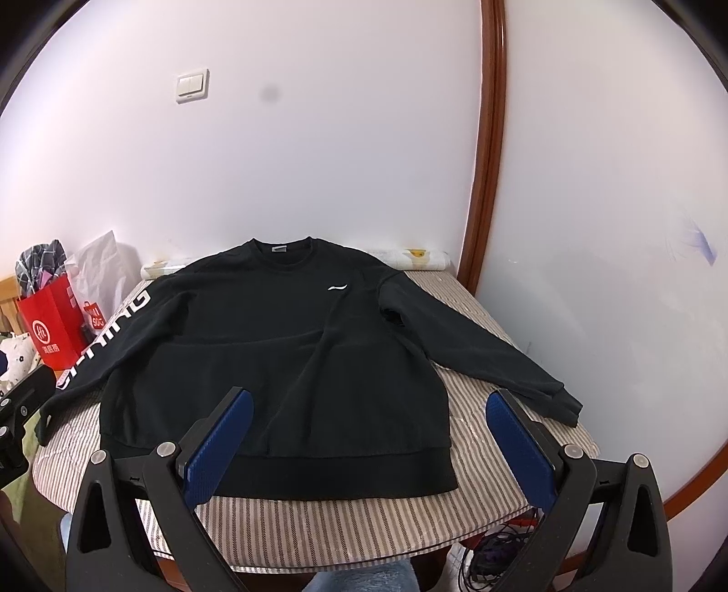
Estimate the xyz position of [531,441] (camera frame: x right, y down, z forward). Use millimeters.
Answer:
(54, 43, 73)

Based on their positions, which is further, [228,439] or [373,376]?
[373,376]

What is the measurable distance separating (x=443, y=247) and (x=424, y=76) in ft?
1.73

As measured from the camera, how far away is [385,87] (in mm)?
559

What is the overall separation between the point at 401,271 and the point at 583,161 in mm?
521

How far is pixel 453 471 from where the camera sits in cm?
28.3

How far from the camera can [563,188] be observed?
0.47 m

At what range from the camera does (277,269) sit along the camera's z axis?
0.68 meters

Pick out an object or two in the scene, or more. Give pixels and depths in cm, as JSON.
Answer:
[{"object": "cuff", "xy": [564, 405], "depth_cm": 34.9}]

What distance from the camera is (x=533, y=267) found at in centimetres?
60.9

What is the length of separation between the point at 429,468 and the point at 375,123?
742mm

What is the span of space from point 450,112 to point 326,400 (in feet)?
2.55

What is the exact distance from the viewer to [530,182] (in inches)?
22.41

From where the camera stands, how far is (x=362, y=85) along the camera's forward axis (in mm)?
547

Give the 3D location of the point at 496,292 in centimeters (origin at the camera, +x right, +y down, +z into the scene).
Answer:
(38.4, -5.3, 77.2)

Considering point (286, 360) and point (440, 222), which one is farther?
point (440, 222)

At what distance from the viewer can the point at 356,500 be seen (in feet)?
0.83

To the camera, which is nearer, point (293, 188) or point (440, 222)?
point (293, 188)
